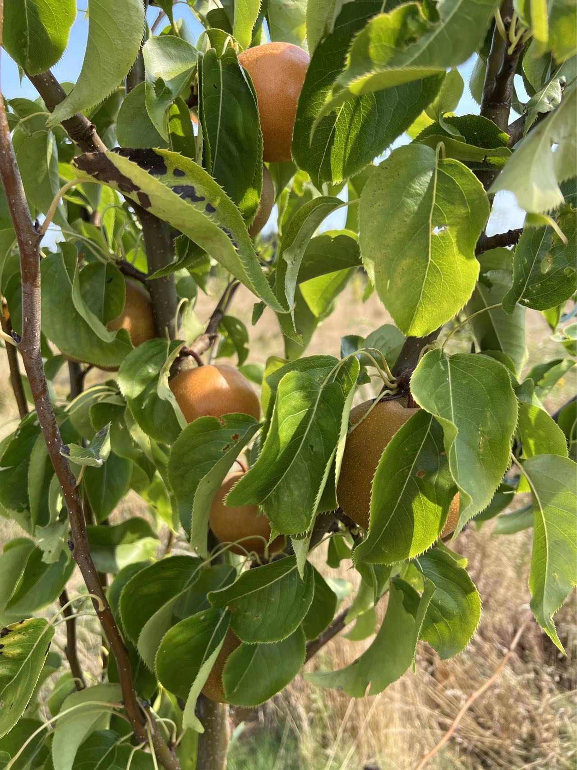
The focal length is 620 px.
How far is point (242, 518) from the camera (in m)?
0.61
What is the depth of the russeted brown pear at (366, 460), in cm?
45.1
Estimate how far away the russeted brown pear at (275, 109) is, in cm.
49.0
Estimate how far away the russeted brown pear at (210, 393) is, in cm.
63.0
